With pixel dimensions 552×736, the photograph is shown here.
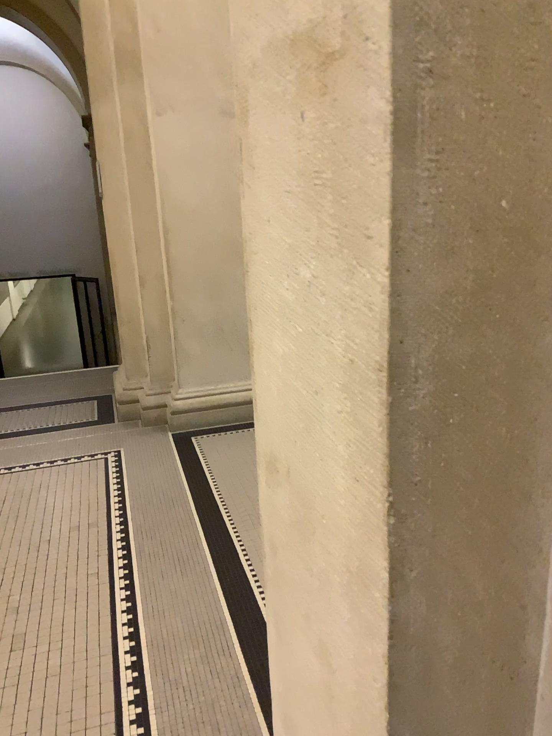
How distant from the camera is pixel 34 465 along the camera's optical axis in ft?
12.5

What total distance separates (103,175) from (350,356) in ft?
13.0

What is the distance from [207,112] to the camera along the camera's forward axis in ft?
12.7

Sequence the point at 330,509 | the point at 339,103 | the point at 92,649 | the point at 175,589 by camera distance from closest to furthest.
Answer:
1. the point at 339,103
2. the point at 330,509
3. the point at 92,649
4. the point at 175,589

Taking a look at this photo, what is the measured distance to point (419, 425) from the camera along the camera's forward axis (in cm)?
55

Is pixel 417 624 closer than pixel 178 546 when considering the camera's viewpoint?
Yes

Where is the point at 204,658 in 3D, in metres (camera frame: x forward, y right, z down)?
(2.13, -0.25, 1.04)

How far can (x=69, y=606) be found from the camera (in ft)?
8.02

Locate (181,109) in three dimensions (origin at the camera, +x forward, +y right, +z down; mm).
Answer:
(3846, -589, -1577)

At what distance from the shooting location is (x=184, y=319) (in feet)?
13.7

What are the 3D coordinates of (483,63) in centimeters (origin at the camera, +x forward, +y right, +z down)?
(48, 16, -23)

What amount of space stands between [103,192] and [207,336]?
3.96 ft

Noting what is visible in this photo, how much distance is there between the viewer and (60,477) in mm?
3617

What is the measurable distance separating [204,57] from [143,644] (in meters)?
3.27

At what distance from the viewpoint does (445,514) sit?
59 cm

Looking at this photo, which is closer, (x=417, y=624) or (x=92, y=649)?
(x=417, y=624)

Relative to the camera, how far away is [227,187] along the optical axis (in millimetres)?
3957

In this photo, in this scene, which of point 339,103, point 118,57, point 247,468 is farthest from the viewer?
point 118,57

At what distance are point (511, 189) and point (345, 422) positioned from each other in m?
0.28

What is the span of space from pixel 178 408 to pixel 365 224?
3.95 metres

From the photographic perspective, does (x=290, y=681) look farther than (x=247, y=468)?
No

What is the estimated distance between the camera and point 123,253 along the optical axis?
424 centimetres

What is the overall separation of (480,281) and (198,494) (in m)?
2.95
